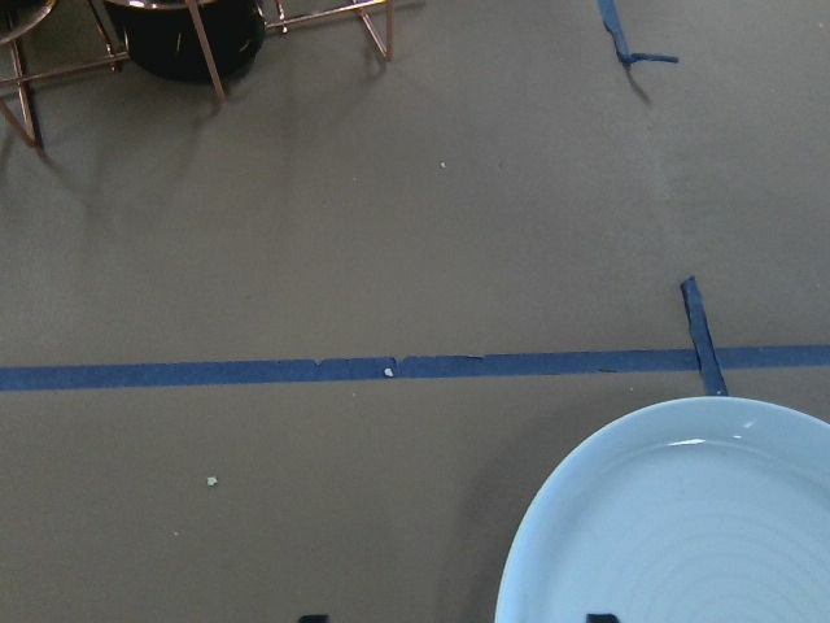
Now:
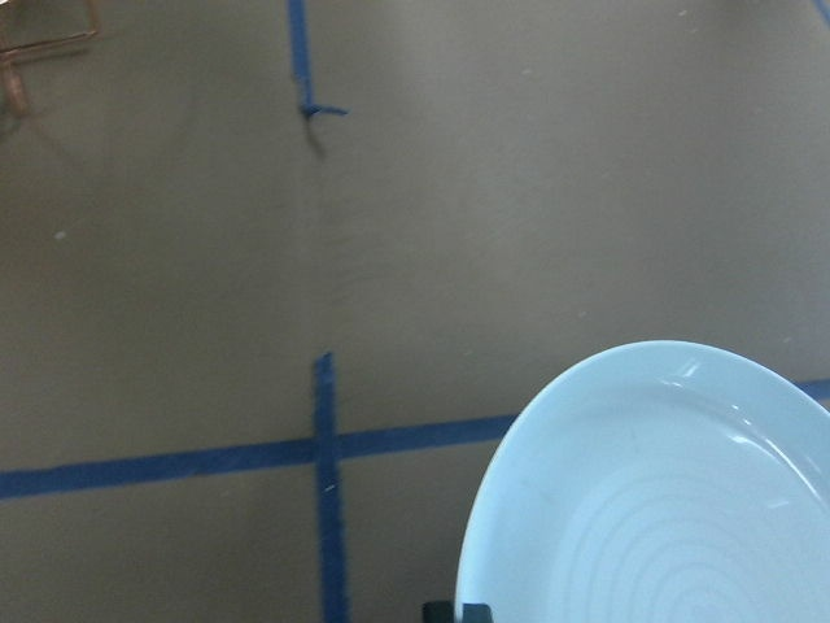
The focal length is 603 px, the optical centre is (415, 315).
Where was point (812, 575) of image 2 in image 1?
out of view
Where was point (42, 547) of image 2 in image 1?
[486, 424]
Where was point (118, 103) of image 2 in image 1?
[463, 50]
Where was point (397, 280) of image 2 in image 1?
[740, 214]
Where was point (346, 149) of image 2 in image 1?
[669, 94]
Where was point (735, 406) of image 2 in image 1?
out of view
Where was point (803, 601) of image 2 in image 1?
out of view
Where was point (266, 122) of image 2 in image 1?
[593, 69]
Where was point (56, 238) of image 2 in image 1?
[438, 166]
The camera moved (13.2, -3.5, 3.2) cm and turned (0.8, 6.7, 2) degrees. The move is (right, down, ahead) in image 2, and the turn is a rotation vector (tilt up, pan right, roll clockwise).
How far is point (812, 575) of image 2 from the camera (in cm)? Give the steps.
Same point in image 1: out of view, so can't triangulate
Depth ≈ 21.3 cm
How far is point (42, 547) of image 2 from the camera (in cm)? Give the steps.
Same point in image 1: (486, 424)
Lens distortion: small
Without the rotation = (486, 424) rotated by (-0.8, -6.7, -2) degrees = (419, 431)
Disparity in x = 419 − 42 = 377 px
Pixels from centre = 419 − 415 = 4 px
Depth = (focal length × move right − pixels from centre × move ahead) / disparity = (603 × 13.2 − 4 × 3.2) / 377 = (7959.6 − 12.8) / 377 = 7946.8 / 377 = 21.1 cm
